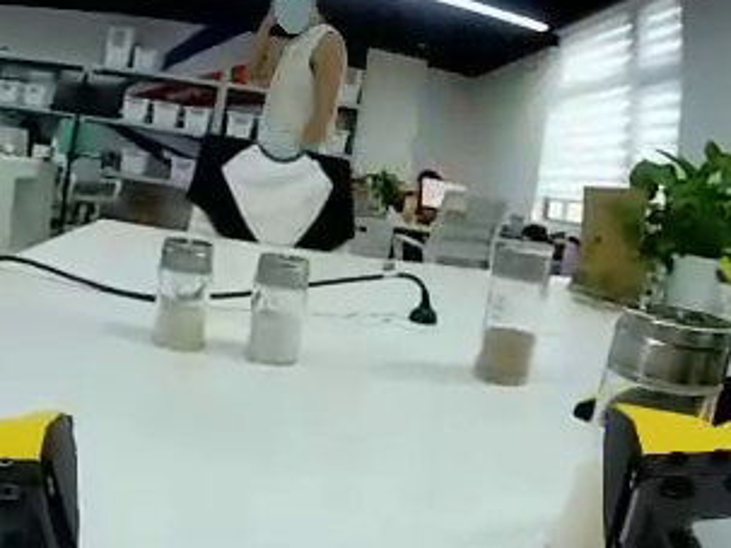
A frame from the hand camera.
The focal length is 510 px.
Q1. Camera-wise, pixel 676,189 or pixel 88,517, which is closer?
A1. Pixel 88,517 is closer to the camera.

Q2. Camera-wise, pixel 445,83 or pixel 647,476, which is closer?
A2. Pixel 647,476 is closer to the camera.

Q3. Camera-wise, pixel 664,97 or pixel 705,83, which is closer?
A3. Pixel 705,83 is closer to the camera.

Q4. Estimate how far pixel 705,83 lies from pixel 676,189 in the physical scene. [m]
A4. Estimated: 2.3 m.

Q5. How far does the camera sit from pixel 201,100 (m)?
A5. The camera is 4.7 m from pixel 201,100.

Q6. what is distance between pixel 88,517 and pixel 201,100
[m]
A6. It's about 5.1 m.

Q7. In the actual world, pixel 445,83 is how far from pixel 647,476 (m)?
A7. Straight line: 5.4 m.

